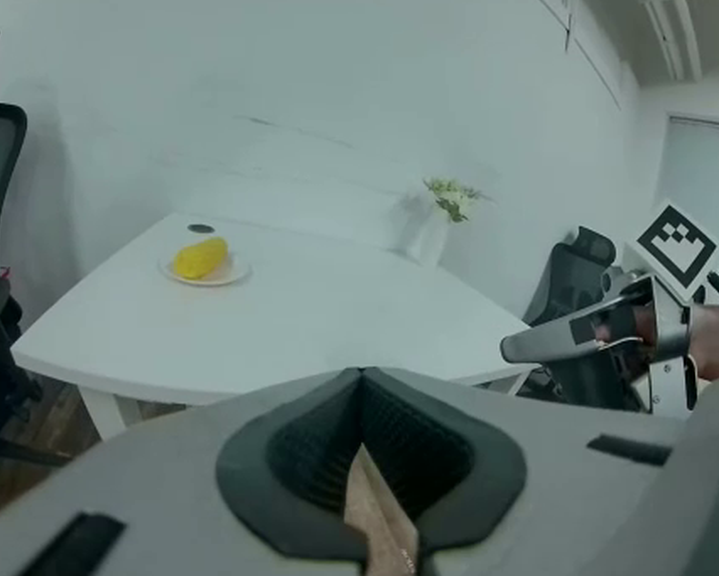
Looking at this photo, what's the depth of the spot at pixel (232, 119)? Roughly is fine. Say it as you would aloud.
five hundred seventy-seven millimetres
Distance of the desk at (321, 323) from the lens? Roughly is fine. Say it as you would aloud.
three hundred ninety-five millimetres
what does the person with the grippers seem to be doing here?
handling a knife, maybe to cut food
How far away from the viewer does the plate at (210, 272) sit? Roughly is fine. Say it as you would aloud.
four hundred four millimetres
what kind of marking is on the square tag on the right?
it has a black and white blocky pattern, like a fiducial marker.
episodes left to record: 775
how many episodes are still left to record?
775 episodes
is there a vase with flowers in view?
yes, near the wall
